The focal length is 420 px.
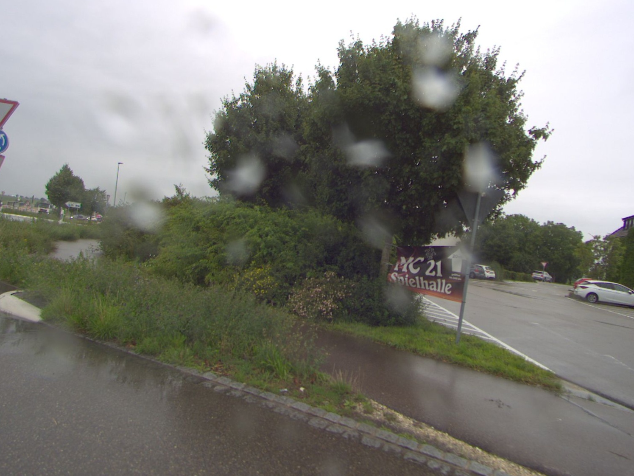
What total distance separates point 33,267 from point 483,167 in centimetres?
735

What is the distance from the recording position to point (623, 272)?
116 ft

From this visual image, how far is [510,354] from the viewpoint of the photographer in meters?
7.08

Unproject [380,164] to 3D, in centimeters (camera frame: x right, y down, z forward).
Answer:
(117, -130, 774)

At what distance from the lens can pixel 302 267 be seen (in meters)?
9.92

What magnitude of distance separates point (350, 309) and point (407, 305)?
1.18 meters

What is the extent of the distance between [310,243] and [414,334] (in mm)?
3768

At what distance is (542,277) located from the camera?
70576mm

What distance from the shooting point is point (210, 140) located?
13054 millimetres

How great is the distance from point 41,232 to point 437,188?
1393 cm

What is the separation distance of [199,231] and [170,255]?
3.28 ft

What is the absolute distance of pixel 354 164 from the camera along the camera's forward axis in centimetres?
778

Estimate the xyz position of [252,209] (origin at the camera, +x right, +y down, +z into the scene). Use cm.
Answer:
(-180, -76, 1171)

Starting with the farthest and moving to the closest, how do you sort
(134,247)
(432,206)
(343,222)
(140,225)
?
(140,225)
(134,247)
(343,222)
(432,206)

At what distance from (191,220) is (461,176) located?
742 centimetres

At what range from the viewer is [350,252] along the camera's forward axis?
10266 millimetres

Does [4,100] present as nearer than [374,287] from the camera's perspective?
No

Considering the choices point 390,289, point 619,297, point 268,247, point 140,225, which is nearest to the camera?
point 390,289

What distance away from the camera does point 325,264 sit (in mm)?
10195

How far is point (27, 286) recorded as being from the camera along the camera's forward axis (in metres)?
6.46

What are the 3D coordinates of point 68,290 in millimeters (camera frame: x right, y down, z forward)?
(-3482, 707, 5791)

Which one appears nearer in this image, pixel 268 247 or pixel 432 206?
pixel 432 206

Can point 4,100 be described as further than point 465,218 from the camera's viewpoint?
Yes
